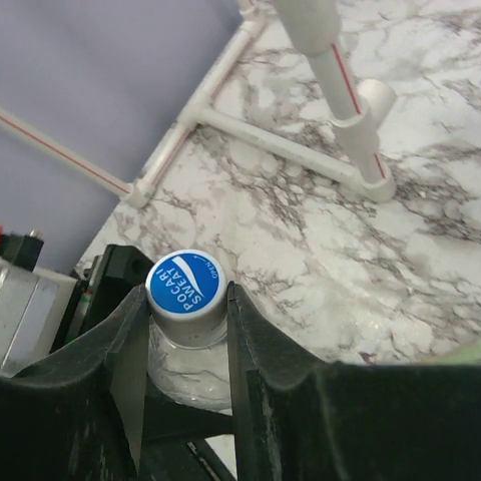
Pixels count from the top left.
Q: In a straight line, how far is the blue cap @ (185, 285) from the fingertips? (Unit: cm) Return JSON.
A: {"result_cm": 1.4}
